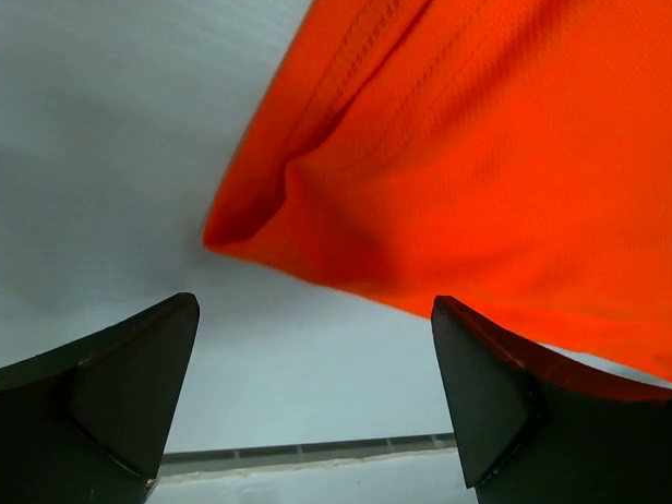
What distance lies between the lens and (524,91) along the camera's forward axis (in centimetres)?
13.8

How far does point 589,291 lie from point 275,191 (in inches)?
7.47

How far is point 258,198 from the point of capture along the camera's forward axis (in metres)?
0.138

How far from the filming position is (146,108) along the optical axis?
0.109 meters

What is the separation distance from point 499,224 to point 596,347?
18.2 cm

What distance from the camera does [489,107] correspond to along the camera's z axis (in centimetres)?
13.8

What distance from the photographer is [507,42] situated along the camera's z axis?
4.87 inches

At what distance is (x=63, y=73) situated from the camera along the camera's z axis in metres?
0.098

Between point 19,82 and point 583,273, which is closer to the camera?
point 19,82

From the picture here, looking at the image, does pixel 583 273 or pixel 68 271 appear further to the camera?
pixel 583 273

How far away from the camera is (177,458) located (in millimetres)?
265

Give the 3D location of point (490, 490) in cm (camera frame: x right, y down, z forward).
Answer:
(3.5, 5.4, 9.6)

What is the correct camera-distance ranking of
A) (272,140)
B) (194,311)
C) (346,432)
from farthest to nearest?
(346,432) → (194,311) → (272,140)

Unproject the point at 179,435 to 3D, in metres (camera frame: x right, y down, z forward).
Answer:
(-0.090, 0.106, 0.242)

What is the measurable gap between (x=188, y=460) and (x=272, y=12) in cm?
26.7

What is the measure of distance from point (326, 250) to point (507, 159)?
7.5cm

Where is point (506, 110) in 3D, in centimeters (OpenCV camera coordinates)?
(5.6, -4.7, 14.2)

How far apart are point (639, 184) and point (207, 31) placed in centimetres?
19.1

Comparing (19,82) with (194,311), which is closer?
(19,82)

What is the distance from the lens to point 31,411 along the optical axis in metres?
0.068

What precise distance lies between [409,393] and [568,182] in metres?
0.175

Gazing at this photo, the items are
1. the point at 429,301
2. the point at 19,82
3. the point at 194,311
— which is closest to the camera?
the point at 19,82

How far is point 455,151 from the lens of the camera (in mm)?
148
